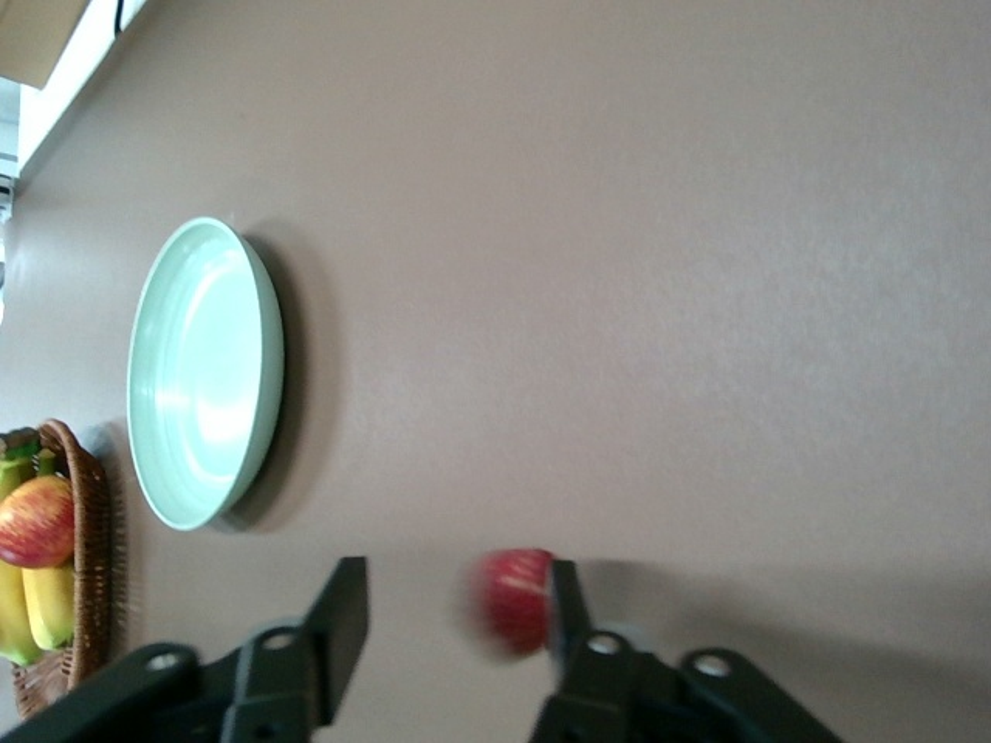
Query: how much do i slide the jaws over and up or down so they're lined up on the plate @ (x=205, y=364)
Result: Left: 19.6 cm, then up: 3.6 cm
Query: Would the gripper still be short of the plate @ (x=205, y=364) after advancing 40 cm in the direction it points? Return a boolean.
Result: False
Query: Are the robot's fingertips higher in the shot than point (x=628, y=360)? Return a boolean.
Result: False
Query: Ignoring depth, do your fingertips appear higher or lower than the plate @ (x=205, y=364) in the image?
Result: Lower
